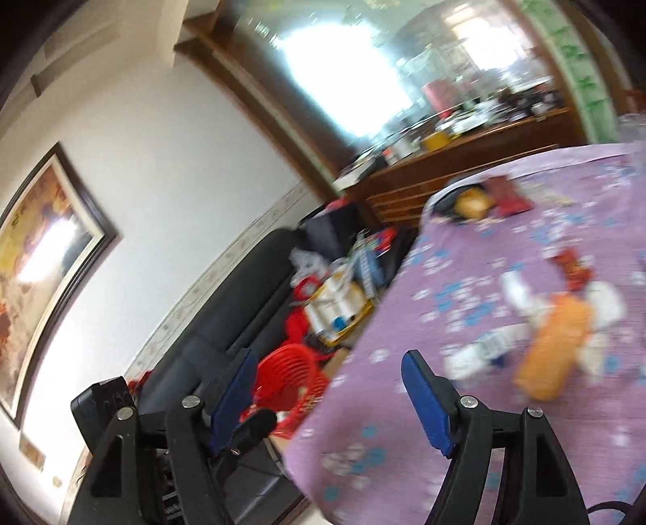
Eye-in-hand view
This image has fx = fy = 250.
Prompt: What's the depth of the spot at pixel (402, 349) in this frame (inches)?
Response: 14.3 inches

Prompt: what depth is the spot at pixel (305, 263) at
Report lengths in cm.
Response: 127.3 centimetres

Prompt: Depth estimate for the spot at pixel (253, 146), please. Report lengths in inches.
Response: 59.0 inches

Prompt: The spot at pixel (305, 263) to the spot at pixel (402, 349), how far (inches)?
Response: 37.9 inches

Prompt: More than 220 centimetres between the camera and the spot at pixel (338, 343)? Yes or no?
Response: No

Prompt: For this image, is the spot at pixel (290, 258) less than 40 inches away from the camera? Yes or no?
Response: No

